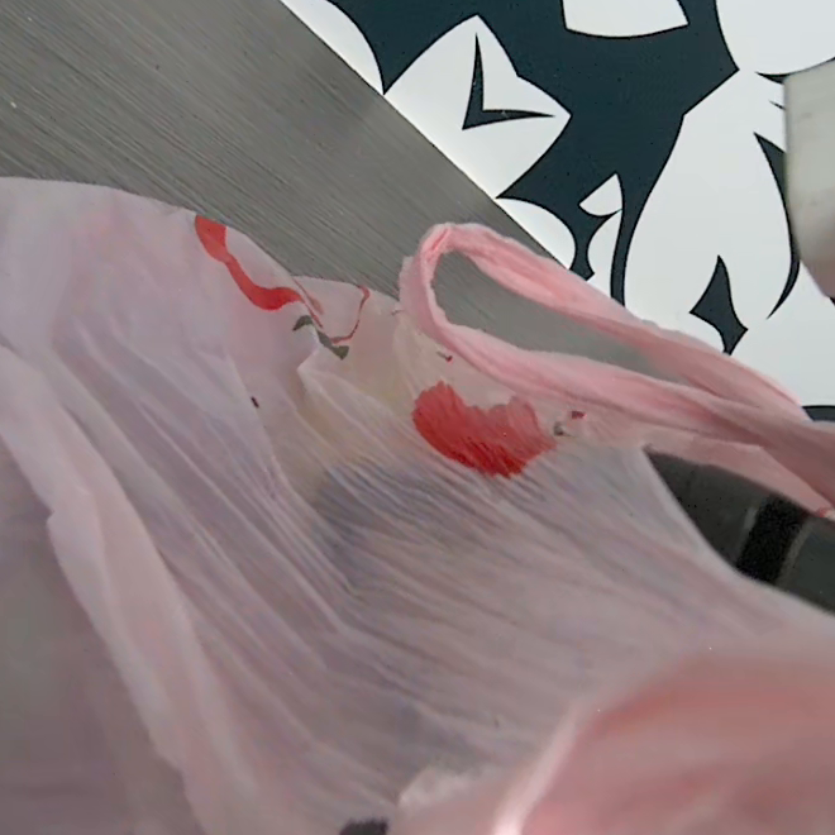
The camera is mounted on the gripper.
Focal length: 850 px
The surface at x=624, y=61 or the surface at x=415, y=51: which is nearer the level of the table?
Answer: The surface at x=415, y=51
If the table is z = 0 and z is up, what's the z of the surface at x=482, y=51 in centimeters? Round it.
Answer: Approximately 5 cm
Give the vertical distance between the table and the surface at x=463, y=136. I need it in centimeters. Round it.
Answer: Approximately 0 cm
